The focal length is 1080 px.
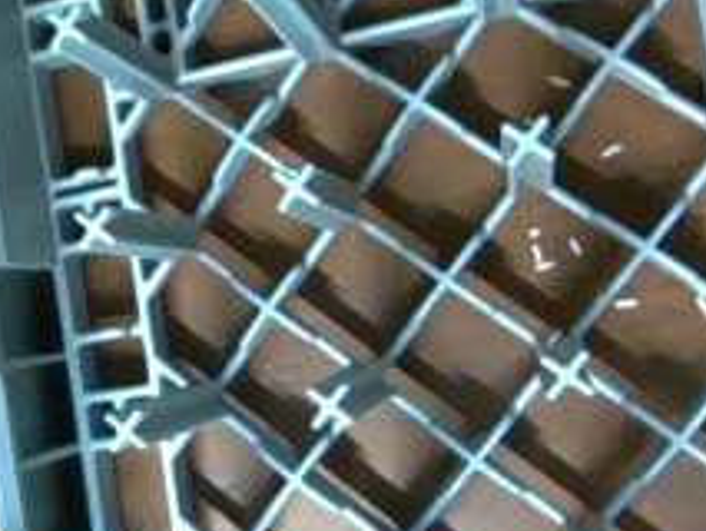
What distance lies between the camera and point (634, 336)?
0.340m

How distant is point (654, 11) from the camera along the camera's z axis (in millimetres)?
329

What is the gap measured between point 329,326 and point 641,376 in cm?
9.1

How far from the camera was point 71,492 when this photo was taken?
351 millimetres

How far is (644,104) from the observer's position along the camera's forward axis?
339 millimetres

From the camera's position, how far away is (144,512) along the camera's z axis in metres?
0.360

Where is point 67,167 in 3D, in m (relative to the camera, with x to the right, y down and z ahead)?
(-0.099, -0.035, 0.367)

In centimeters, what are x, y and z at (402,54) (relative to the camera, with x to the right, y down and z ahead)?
(1.3, -6.4, 34.9)

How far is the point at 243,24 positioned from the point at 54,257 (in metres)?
0.098

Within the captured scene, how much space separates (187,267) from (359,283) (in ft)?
0.186

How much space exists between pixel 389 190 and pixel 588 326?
0.071 metres

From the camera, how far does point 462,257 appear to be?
331mm

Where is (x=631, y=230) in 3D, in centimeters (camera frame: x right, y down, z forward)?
(7.4, -0.9, 32.7)

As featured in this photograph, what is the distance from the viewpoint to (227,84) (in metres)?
0.356

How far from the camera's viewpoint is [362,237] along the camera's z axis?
353 millimetres

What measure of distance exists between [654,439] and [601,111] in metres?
0.096

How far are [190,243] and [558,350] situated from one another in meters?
0.113

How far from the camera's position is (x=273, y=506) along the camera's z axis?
0.340 meters
